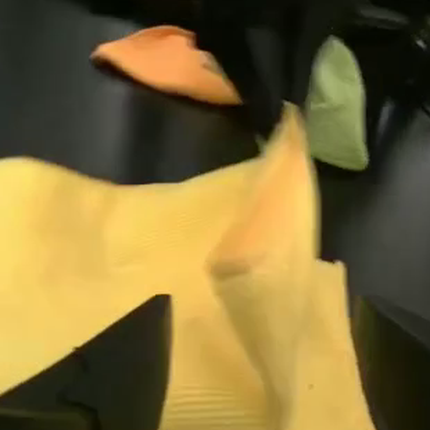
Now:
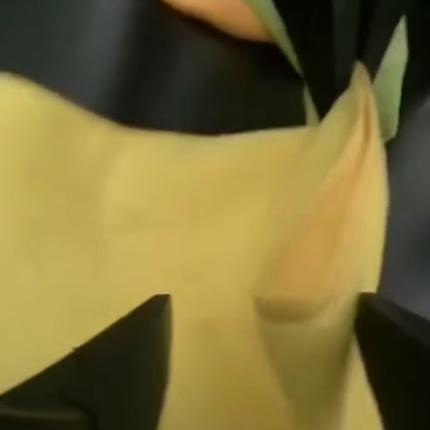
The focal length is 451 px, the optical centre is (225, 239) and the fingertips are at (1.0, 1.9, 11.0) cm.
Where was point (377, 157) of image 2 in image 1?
[303, 162]
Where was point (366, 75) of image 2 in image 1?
[294, 110]
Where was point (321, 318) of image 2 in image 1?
[258, 269]
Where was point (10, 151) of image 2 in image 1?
[31, 212]
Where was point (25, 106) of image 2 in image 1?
[38, 179]
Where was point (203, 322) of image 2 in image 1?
[192, 321]
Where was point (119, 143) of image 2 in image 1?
[114, 196]
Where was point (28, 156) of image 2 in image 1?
[45, 213]
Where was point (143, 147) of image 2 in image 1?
[133, 196]
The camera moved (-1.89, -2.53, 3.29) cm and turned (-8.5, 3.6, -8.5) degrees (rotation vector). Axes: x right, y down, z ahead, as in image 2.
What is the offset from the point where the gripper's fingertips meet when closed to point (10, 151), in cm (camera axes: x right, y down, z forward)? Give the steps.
Same point in image 1: (31, 212)
Lens distortion: small
Without the rotation = (31, 212) rotated by (8.5, -3.6, 8.5) degrees = (3, 110)
Disparity in y = 110 - 151 = -41 px
Pixels from centre = 110 - 239 = -129 px
Depth = (focal length * move down - pixels from centre * move ahead) / disparity = (451 * (-2.53) - (-129) * 3.29) / (-41) = (-1141.03 - (-424.41)) / (-41) = -716.62 / (-41) = 17.5 cm
Right of the camera = (x - centre x) * depth / focal length = (10 - 225) * 17.5 / 451 = -8.3 cm
Down from the camera = (y - centre y) * depth / focal length = (151 - 239) * 17.5 / 451 = -3.4 cm
From the fingertips = (right, down, depth) - fingertips = (-8.3, -3.4, 17.5) - (1.0, 1.9, 11.0) = (-9.3, -5.3, 6.5) cm
Would the fingertips close on that exact spot? no
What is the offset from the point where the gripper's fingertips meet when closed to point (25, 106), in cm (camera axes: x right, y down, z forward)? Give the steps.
Same point in image 1: (38, 179)
Lens distortion: small
Without the rotation = (38, 179) rotated by (8.5, -3.6, 8.5) degrees = (13, 75)
Disparity in y = 75 - 106 = -31 px
Pixels from centre = 75 - 239 = -164 px
Depth = (focal length * move down - pixels from centre * move ahead) / disparity = (451 * (-2.53) - (-164) * 3.29) / (-31) = (-1141.03 - (-539.56)) / (-31) = -601.47 / (-31) = 19.4 cm
Right of the camera = (x - centre x) * depth / focal length = (25 - 225) * 19.4 / 451 = -8.6 cm
Down from the camera = (y - centre y) * depth / focal length = (106 - 239) * 19.4 / 451 = -5.7 cm
From the fingertips = (right, down, depth) - fingertips = (-8.6, -5.7, 19.4) - (1.0, 1.9, 11.0) = (-9.6, -7.6, 8.4) cm
Would the fingertips close on that exact spot? no
